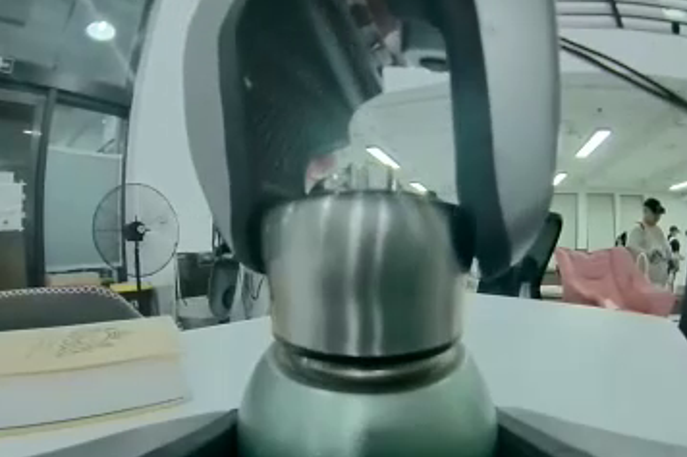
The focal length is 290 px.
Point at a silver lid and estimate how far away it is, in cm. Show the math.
Position in the image: (363, 268)
Endpoints: (363, 191), (363, 357)
Span in the image = 357 - 191 = 166 px
Physical span ~ 3.6 cm
Depth = focal length * physical span / span in the image = 290 * 3.6 / 166 = 6.3 cm
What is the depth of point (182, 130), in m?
2.83
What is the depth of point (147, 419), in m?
0.17
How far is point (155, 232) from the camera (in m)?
2.30
